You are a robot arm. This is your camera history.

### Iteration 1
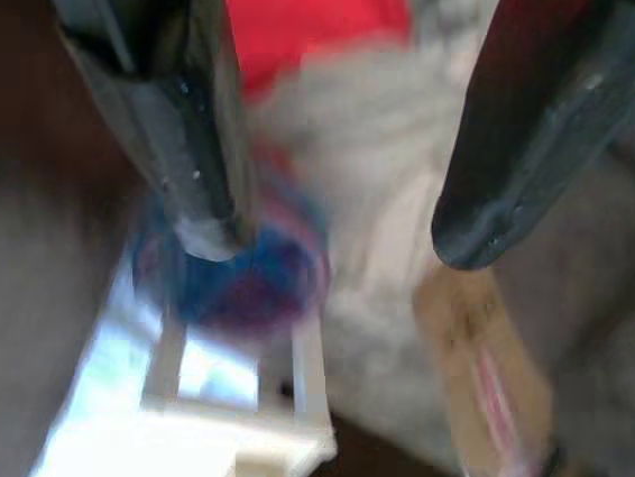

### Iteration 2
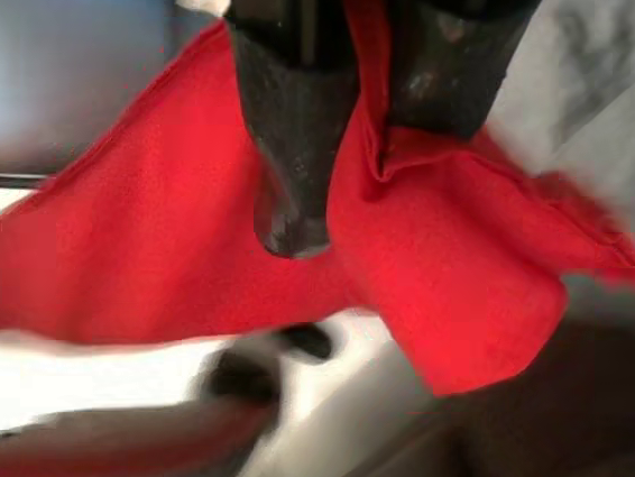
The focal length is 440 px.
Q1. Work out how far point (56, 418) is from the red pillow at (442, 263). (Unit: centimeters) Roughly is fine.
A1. roughly 19 cm

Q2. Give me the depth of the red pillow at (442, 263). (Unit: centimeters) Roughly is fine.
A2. Roughly 6 cm.

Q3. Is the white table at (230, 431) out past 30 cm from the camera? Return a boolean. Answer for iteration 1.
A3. True

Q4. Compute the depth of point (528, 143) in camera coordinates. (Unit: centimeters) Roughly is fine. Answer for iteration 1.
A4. Roughly 6 cm from the viewpoint.

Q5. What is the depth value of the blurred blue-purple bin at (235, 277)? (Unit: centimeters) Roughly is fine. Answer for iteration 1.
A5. Approximately 76 cm.

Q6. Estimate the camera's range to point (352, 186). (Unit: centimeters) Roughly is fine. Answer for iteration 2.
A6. Approximately 6 cm.

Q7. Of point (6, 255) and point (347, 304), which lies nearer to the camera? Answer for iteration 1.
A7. It's point (6, 255).

